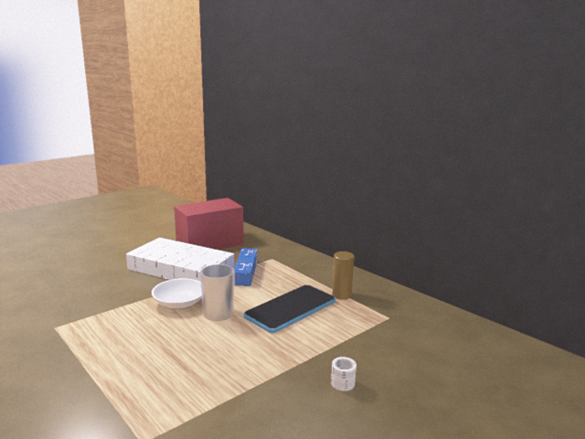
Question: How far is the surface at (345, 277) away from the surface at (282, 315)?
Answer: 0.13 m

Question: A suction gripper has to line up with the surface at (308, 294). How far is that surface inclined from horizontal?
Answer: 0 deg

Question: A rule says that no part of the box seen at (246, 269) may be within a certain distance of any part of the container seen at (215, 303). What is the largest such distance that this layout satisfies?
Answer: 0.07 m

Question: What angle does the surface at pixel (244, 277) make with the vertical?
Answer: 2 deg

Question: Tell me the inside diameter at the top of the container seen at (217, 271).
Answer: 0.05 m

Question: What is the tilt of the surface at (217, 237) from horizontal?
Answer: 90 deg

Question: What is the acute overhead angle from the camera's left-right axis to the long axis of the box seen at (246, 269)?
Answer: 88 deg

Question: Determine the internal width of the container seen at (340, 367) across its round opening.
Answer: 0.02 m

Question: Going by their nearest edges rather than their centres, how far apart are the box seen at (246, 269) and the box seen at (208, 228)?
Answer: 0.08 m

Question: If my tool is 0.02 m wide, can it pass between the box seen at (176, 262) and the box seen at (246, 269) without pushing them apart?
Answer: no

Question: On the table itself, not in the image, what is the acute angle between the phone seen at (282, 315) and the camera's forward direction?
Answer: 45 deg

